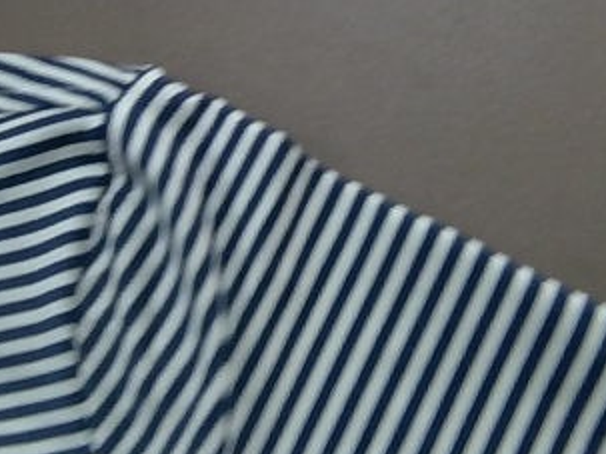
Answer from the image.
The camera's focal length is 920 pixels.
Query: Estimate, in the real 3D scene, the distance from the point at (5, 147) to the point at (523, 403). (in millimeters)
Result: approx 136 mm
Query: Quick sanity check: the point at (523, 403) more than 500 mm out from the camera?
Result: No.
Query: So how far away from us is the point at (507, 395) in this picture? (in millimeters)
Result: Somewhere near 213 mm.
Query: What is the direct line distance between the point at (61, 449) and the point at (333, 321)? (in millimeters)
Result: It's about 70 mm.
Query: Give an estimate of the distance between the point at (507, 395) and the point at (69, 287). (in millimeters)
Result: I'd say 104 mm.
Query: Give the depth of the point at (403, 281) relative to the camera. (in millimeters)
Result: It's roughly 218 mm from the lens.
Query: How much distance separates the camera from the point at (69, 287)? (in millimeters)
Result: The depth is 222 mm.
